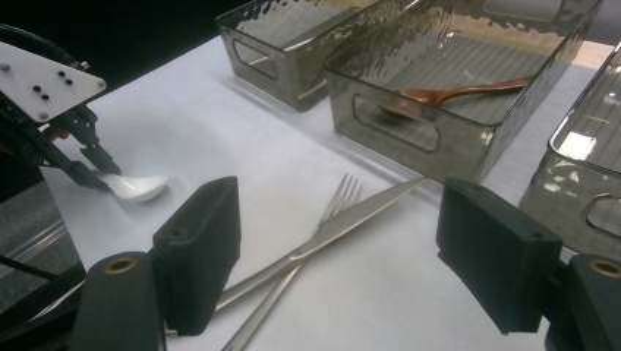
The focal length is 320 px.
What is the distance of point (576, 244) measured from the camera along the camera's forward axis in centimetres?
21.2

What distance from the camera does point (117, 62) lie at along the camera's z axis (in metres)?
1.10

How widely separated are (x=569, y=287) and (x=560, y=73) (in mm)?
349

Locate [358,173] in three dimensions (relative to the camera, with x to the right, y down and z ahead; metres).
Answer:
(0.045, -0.003, 0.297)

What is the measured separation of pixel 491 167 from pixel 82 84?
1.127 feet

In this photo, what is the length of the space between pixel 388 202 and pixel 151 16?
46.63 inches

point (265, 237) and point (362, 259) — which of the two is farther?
point (265, 237)

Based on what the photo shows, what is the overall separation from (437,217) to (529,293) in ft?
0.63

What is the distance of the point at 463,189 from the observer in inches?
3.45

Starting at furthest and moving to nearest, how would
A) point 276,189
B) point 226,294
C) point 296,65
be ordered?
point 296,65
point 276,189
point 226,294

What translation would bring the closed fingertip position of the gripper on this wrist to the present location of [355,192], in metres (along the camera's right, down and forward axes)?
(0.032, 0.006, 0.171)

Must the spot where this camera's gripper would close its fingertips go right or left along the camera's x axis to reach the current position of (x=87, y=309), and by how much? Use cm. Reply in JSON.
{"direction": "left", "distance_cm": 4.8}

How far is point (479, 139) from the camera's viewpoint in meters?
0.22

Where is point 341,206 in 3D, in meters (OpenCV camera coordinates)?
(0.028, 0.026, 0.275)

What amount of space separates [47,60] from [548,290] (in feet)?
1.03

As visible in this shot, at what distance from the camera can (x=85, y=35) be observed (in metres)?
1.00

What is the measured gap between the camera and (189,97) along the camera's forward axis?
0.43 metres

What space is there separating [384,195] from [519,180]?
4.58 inches

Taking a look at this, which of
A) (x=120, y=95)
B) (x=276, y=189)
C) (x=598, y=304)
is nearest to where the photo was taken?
(x=598, y=304)

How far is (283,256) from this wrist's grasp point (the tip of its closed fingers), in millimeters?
141

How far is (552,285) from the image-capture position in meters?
0.07

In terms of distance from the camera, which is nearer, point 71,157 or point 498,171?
point 498,171

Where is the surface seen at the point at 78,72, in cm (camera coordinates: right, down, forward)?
(-18.3, -8.3, 25.0)

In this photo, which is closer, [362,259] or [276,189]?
[362,259]

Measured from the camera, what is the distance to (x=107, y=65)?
1.08 m

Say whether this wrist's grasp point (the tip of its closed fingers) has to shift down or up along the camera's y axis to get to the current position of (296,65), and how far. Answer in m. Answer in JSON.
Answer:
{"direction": "up", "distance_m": 0.123}

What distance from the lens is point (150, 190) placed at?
31.1 centimetres
